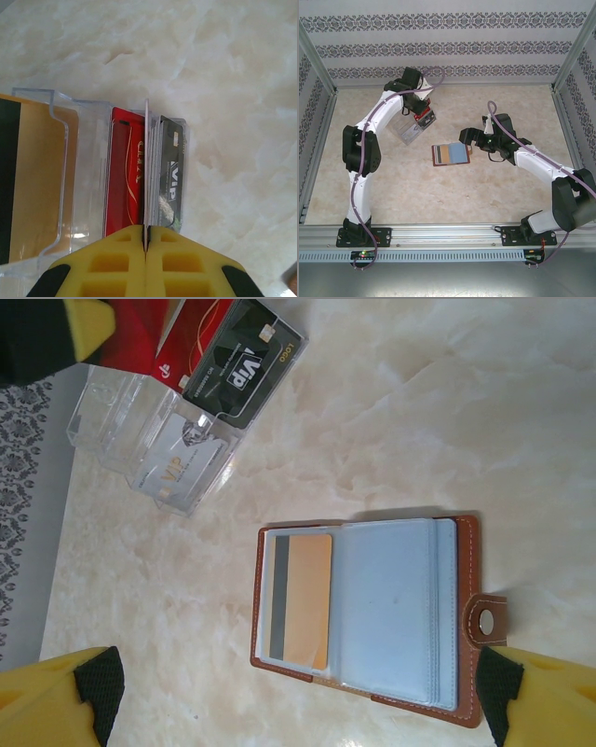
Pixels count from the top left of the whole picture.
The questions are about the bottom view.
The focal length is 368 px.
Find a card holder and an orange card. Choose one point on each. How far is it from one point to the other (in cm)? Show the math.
Card holder: pixel (383, 611), depth ≈ 20.5 cm
Orange card: pixel (301, 599), depth ≈ 24.5 cm
Difference in the image plane ≈ 4.6 cm
Depth difference = 24.5 - 20.5 = 4.0 cm
Total distance = sqrt(difference in the image plane^2 + depth difference^2) = sqrt(4.6^2 + 4.0^2) = 6.1 cm
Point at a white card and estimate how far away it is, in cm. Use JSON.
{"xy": [182, 460], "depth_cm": 33.2}
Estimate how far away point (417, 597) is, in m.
0.195
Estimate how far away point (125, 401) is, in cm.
32.8
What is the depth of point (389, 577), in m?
0.206
